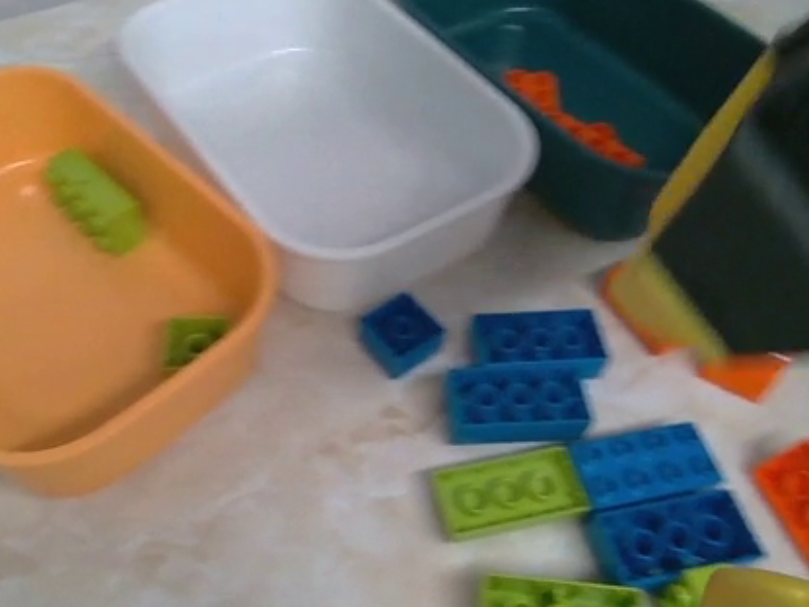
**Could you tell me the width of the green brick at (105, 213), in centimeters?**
3.2 centimeters

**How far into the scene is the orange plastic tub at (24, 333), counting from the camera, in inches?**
15.8 inches

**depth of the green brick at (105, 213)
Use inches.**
16.2 inches

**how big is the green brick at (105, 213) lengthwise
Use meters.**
0.069 meters

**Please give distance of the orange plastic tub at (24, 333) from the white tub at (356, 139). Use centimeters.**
23.7 centimeters

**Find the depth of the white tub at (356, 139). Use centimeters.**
49.3 centimeters

